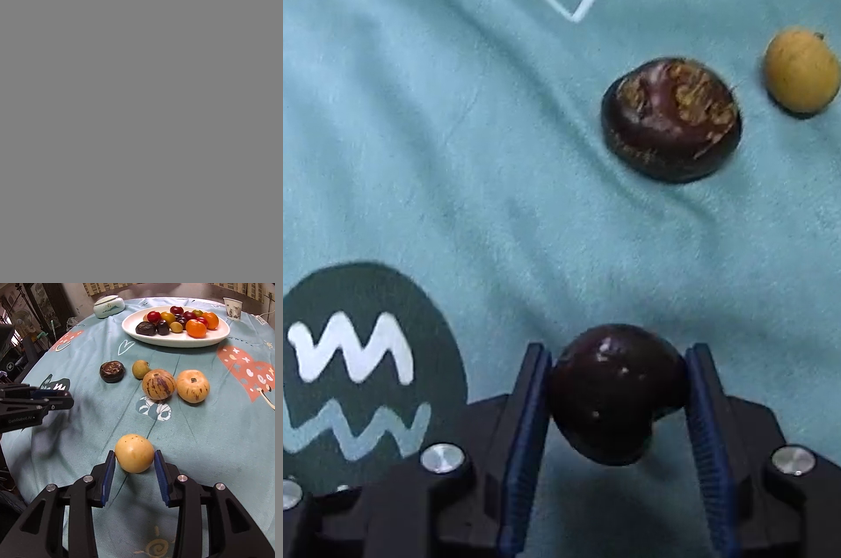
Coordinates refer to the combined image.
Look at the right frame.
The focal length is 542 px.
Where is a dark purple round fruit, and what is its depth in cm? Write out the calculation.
Location: (615, 406)
Endpoints: (564, 348), (654, 422)
Span in the image = √((654 − 564)² + (422 − 348)²) = 117 px
True span ≈ 2.5 cm
Depth = focal length × true span ÷ span in the image = 542 × 2.5 ÷ 117 = 11.6 cm
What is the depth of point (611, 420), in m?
0.107
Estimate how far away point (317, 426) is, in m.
0.130
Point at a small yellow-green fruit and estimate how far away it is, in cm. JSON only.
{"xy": [801, 70], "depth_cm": 16.6}
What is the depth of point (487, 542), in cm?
6.5
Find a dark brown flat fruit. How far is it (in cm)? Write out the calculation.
Location: (671, 121)
Endpoints: (625, 74), (718, 166)
Span in the image = √((718 − 625)² + (166 − 74)²) = 131 px
True span ≈ 4.0 cm
Depth = focal length × true span ÷ span in the image = 542 × 4.0 ÷ 131 = 16.5 cm
